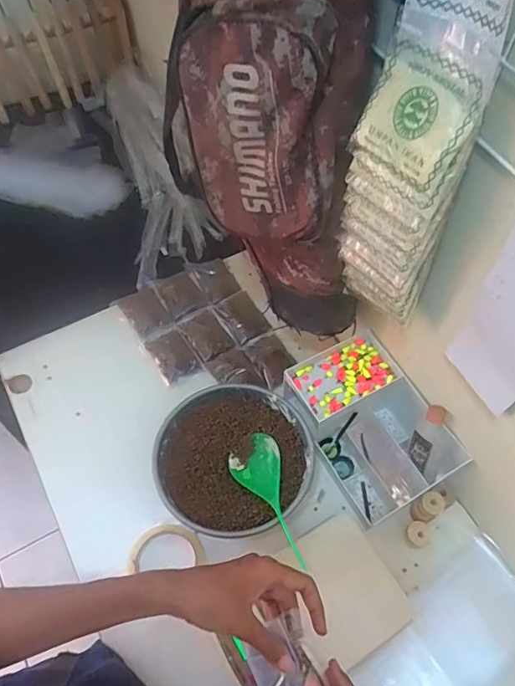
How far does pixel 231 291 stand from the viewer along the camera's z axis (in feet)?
2.78

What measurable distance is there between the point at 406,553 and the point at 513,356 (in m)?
0.33

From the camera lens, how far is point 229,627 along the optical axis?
40.5cm

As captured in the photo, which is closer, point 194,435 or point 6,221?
point 194,435

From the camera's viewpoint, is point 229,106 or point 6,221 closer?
point 229,106

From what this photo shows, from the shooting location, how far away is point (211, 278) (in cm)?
86.1

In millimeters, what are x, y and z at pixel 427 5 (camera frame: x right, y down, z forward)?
(125, -247, 371)

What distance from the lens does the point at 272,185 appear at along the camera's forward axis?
1.656 ft

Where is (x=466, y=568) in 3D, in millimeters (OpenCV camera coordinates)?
(274, 297, 616)

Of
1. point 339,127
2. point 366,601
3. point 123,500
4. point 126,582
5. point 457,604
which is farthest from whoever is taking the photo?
point 123,500

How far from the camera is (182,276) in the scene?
858 mm

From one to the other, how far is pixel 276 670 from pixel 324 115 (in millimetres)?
492

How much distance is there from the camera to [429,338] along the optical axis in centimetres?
59.2

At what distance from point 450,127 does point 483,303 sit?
0.522ft

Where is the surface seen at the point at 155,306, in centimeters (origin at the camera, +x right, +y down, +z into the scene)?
(-16.8, -5.9, 81.7)

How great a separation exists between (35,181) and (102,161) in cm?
13.9

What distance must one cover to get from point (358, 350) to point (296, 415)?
0.478ft

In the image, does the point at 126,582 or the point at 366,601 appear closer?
the point at 126,582

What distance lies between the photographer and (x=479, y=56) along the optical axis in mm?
360

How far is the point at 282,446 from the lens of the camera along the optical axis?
65.0cm

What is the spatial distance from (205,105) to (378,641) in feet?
1.96

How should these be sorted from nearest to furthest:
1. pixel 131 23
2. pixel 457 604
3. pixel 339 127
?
pixel 339 127 < pixel 457 604 < pixel 131 23

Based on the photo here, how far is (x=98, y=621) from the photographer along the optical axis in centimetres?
38.7
